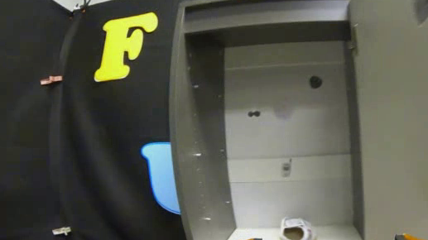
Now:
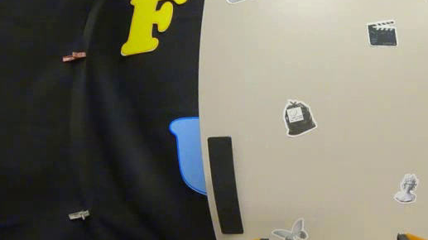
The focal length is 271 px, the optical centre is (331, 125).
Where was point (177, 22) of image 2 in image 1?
[147, 50]
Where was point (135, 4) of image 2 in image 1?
[107, 30]
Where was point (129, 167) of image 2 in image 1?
[106, 188]
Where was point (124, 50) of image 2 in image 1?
[97, 77]
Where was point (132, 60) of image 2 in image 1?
[105, 86]
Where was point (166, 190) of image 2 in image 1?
[141, 210]
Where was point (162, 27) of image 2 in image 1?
[133, 55]
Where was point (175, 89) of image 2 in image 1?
[146, 115]
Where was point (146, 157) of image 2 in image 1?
[121, 178]
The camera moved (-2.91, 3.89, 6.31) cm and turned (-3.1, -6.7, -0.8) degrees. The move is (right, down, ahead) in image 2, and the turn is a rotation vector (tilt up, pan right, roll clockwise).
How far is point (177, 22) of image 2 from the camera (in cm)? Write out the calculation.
Match in image 1: (147, 50)
Lens distortion: too large to triangulate
Depth by eye ≈ 73.1 cm
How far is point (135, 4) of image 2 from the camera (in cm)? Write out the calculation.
Match in image 1: (107, 30)
Lens distortion: too large to triangulate
Depth by eye ≈ 70.2 cm
